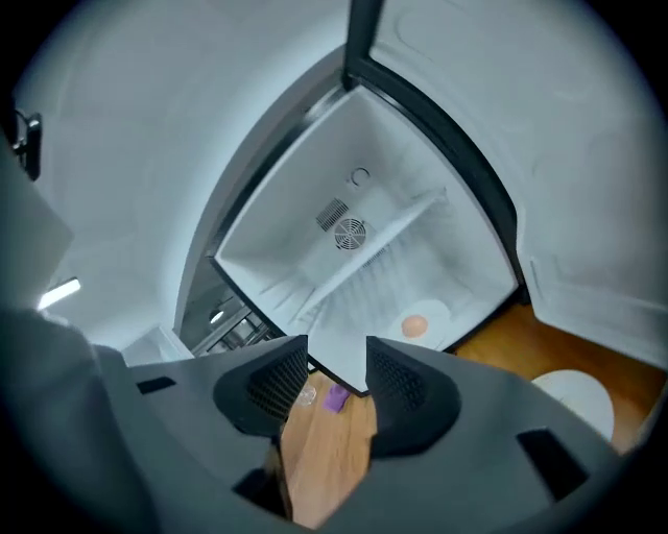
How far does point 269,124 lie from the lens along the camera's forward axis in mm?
969

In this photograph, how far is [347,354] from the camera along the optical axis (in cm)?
34.8

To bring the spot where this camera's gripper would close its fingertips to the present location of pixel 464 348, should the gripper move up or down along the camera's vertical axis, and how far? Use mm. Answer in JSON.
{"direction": "down", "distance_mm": 119}

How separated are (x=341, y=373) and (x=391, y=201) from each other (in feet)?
1.390

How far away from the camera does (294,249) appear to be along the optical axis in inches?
17.82

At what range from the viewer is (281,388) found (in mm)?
70

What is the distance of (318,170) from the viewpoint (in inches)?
11.32

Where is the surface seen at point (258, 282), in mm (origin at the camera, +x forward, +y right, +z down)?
(301, -154, 40)

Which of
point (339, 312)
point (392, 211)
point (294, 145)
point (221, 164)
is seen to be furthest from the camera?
point (221, 164)

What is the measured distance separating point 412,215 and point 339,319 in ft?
1.074

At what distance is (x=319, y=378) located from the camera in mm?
530

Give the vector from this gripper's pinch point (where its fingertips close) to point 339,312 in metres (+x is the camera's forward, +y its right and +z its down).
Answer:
(0.348, 0.024, 0.095)

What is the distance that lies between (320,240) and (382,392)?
38.9 cm

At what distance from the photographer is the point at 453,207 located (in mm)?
217

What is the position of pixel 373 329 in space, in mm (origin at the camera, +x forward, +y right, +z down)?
(456, 121, 205)

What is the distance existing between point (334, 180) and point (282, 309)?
0.329 metres

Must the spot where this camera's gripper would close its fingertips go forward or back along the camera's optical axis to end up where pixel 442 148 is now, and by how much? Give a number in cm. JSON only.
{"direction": "forward", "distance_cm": 3.5}

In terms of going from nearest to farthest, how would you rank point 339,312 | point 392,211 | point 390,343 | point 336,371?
point 390,343 < point 336,371 < point 392,211 < point 339,312

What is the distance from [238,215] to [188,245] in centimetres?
180.0

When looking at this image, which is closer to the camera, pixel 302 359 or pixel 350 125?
pixel 302 359

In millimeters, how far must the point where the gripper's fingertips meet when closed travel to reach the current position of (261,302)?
215

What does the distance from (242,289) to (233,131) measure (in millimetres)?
1454

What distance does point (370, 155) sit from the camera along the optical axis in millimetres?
323

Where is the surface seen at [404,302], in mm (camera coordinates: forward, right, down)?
(430, 206, 118)

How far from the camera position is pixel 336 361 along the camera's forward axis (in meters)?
0.310

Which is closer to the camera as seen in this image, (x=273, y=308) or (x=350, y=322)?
(x=273, y=308)

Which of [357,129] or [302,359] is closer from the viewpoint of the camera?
[302,359]
